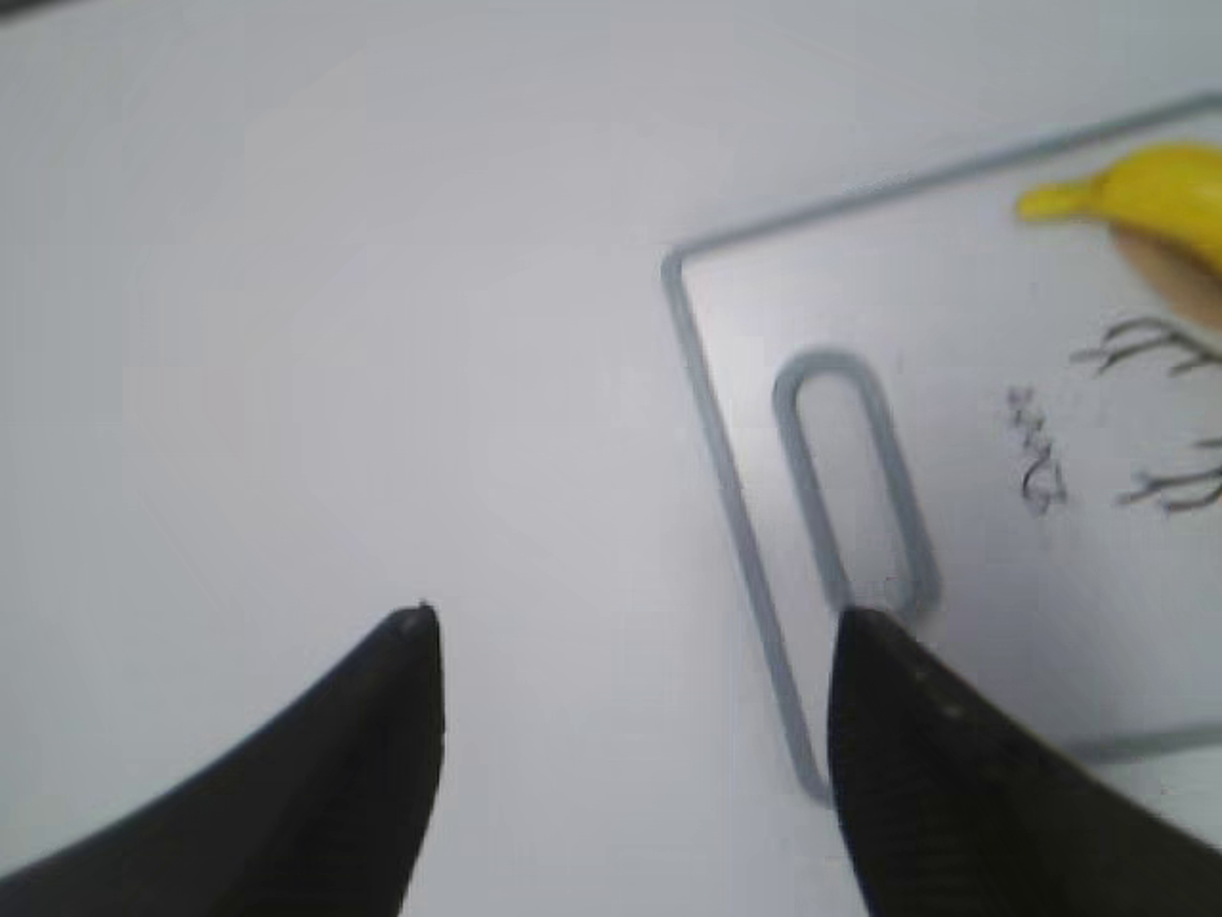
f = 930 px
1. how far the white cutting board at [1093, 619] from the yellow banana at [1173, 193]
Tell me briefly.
Approximately 5.8 inches.
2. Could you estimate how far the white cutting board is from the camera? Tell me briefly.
The camera is 13.0 inches from the white cutting board.
